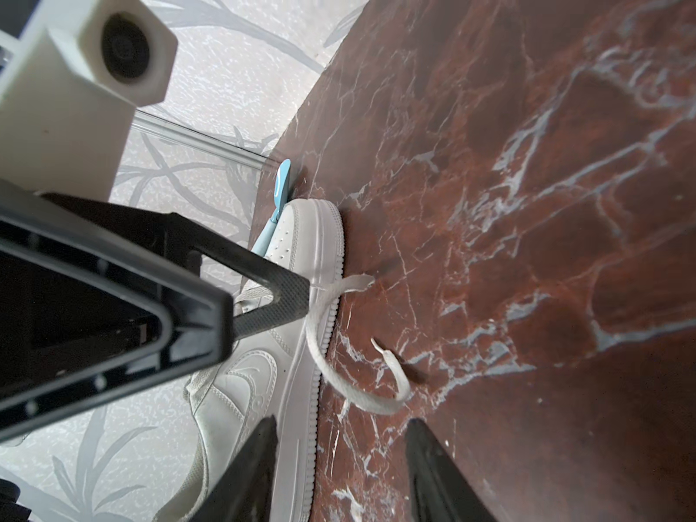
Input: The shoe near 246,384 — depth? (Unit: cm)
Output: 22
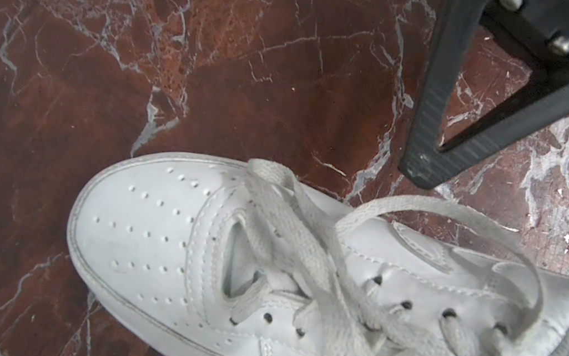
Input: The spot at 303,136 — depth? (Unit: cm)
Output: 22
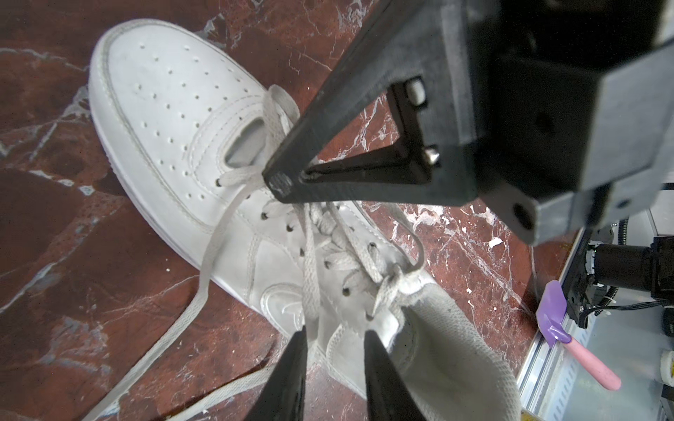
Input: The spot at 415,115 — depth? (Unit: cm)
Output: 7
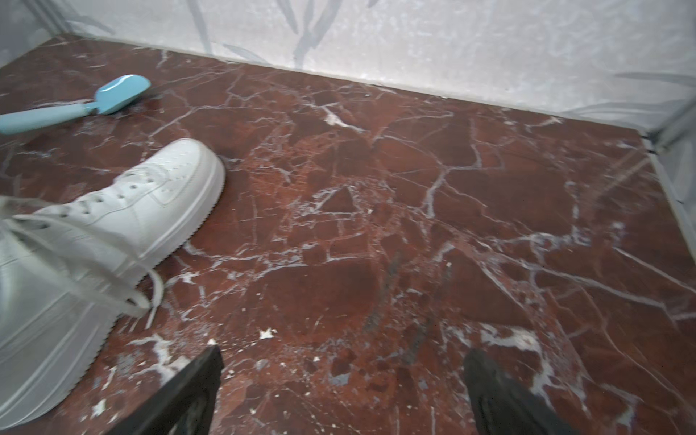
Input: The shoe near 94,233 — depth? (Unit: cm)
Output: 21
